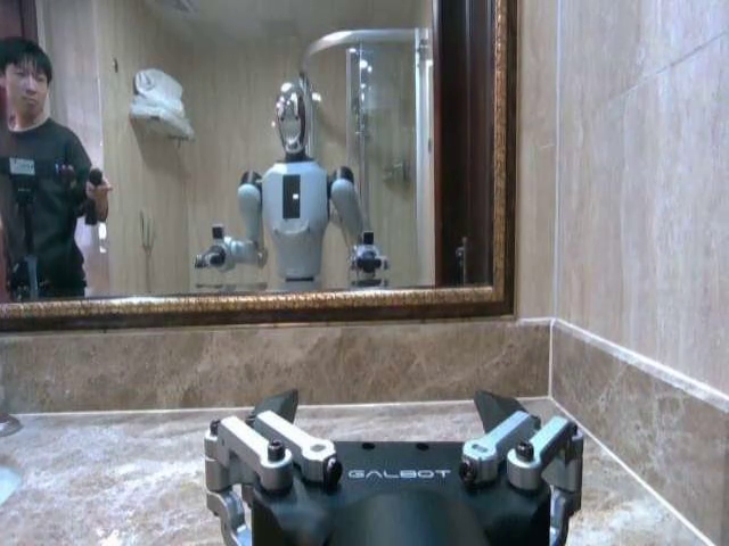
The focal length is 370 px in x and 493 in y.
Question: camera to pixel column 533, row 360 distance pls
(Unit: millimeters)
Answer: ~689 mm.

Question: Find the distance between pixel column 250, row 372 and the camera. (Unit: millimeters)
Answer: ~650 mm.

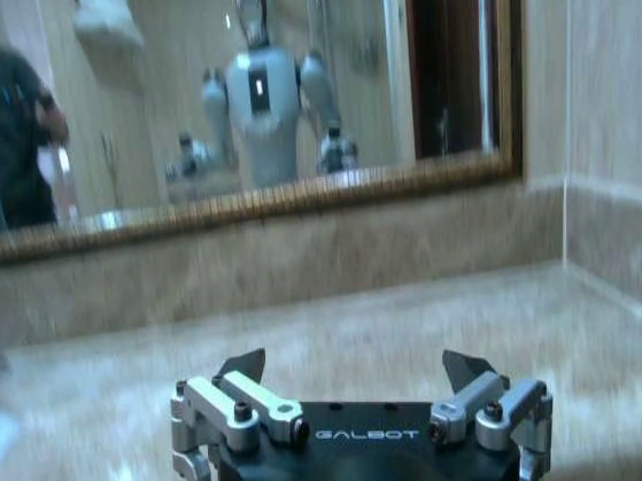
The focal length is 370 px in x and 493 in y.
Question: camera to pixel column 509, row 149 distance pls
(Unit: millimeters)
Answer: ~645 mm.

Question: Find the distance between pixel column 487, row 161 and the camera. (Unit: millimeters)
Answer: ~616 mm.

